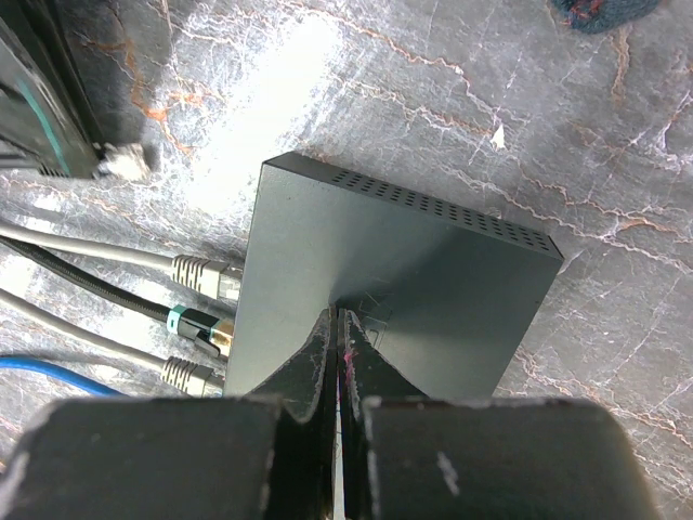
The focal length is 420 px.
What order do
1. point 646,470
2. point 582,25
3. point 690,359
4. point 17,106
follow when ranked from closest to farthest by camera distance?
point 582,25
point 17,106
point 690,359
point 646,470

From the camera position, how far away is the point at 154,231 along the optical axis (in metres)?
0.19

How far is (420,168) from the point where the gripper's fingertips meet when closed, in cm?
6.1

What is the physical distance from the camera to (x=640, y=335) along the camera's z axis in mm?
157

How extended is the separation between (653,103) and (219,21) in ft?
0.47

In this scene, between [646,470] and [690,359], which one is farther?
[646,470]

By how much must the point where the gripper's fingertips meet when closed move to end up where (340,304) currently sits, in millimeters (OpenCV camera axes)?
(1, -5, 2)

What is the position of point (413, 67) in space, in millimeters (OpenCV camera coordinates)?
(23, -64, 140)

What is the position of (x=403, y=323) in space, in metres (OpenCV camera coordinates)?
(0.021, 0.022, 0.148)

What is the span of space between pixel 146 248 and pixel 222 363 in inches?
2.57

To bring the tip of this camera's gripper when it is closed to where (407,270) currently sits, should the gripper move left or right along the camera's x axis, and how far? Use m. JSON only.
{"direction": "right", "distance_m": 0.023}

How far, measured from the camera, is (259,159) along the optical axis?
164mm

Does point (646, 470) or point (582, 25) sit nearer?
point (582, 25)

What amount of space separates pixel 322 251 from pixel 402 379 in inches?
2.60

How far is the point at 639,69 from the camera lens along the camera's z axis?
0.13 m

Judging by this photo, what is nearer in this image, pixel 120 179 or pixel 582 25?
pixel 582 25

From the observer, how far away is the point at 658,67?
0.411 feet

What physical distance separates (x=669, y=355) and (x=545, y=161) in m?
0.09

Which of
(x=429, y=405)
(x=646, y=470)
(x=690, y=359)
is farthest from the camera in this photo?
(x=646, y=470)

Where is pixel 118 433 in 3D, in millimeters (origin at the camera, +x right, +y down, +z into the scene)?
(-17, 13, 32)

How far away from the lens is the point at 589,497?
2.9cm

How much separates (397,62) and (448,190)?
0.153 ft

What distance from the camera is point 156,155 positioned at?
0.566ft

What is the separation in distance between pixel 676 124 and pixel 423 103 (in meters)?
0.08

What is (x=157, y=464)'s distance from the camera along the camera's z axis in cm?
3.1

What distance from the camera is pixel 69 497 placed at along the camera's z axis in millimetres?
29

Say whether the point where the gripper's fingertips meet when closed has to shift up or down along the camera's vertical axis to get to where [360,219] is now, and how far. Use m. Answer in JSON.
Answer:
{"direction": "up", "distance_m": 0.034}
